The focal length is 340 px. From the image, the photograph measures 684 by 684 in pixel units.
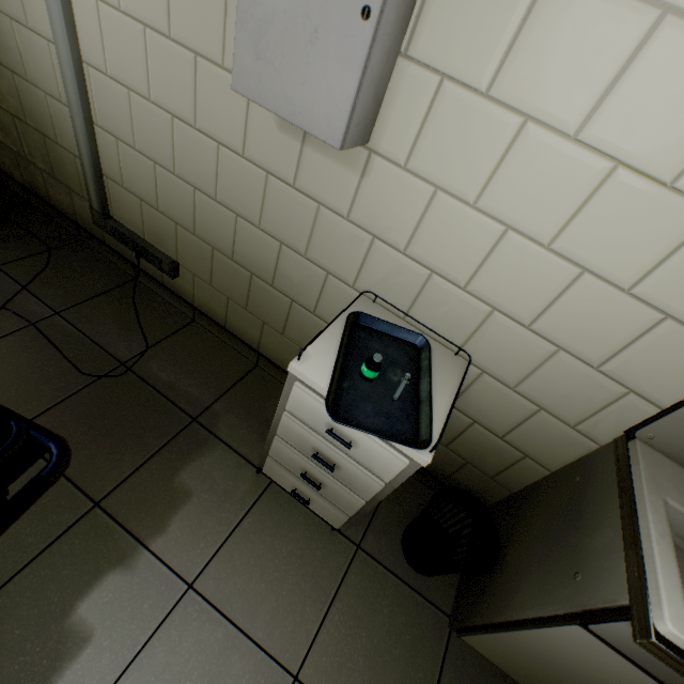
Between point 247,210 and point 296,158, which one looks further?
point 247,210

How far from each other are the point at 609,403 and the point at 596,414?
0.21ft

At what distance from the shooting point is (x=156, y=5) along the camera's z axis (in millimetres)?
1206

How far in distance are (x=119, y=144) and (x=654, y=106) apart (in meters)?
2.05

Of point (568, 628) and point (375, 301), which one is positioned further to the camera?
point (375, 301)

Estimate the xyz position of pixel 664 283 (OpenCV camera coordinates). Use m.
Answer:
(0.87, -0.16, 0.92)

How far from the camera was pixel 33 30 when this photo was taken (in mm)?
1548

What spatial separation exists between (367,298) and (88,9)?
62.4 inches

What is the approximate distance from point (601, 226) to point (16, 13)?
2.54 meters

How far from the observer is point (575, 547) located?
1089 millimetres

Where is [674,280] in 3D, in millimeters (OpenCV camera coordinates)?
(886, -164, 910)

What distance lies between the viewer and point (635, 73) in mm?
755

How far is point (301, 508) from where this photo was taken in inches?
63.4

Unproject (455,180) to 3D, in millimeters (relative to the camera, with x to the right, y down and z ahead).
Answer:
(345, -491, 1037)

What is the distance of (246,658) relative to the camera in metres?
1.22

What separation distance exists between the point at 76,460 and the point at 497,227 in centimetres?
187

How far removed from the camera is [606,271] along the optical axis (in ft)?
3.20

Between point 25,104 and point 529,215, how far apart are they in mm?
2598

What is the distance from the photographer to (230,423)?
1775 millimetres

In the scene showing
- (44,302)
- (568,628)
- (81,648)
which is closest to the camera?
(568,628)

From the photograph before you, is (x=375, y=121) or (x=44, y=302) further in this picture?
(x=44, y=302)

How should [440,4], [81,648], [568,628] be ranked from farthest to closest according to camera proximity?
1. [81,648]
2. [568,628]
3. [440,4]

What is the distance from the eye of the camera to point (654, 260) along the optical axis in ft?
2.98
